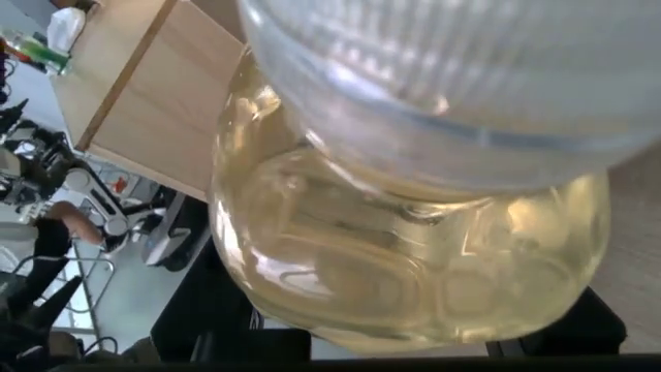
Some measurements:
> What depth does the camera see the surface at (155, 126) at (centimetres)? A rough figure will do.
68 centimetres
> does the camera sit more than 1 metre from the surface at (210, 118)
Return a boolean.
false
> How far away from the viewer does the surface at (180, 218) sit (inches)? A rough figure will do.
80 inches
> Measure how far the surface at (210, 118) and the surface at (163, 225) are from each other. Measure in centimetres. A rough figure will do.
156 centimetres
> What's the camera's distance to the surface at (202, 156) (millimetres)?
757 millimetres
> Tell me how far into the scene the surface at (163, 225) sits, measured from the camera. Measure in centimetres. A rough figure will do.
204 centimetres
